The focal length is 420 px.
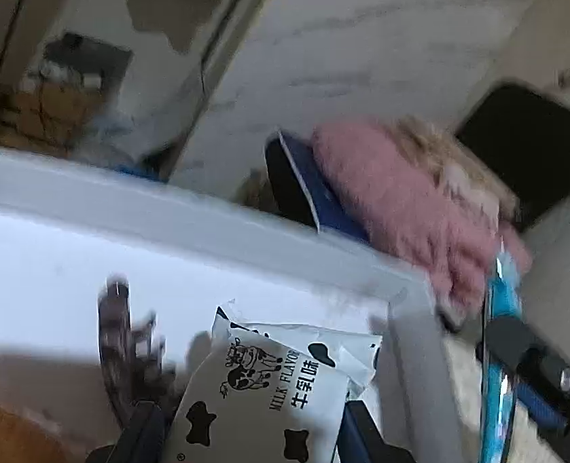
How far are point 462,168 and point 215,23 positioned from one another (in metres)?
1.143

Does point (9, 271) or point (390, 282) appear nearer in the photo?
point (9, 271)

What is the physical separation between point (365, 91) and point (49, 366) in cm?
116.5

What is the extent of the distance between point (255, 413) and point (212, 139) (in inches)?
44.44

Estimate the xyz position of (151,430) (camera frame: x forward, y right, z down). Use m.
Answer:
(0.099, -0.036, 0.053)

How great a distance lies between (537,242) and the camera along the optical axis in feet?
2.650

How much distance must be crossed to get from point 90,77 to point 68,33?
7.84 inches

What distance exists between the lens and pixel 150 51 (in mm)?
1448

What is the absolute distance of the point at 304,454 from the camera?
0.101 metres

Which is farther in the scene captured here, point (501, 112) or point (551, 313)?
point (501, 112)

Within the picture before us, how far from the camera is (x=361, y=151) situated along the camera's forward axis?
2.359 feet

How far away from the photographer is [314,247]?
0.733 ft

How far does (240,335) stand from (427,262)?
1.680ft

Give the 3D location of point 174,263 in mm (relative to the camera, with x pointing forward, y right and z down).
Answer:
(209, -56, 16)

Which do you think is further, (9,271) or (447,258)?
(447,258)

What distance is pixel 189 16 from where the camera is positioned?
1395mm

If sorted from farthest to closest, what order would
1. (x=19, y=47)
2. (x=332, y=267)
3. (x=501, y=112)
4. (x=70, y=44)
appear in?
1. (x=19, y=47)
2. (x=70, y=44)
3. (x=501, y=112)
4. (x=332, y=267)

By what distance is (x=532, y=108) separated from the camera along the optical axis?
867 mm

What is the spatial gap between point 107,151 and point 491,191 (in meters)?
1.163

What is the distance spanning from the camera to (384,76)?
3.742ft

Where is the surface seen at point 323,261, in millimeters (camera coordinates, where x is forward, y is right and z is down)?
(232, 22, 16)

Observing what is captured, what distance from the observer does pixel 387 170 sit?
669mm

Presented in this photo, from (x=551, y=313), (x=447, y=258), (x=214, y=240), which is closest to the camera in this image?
(x=214, y=240)
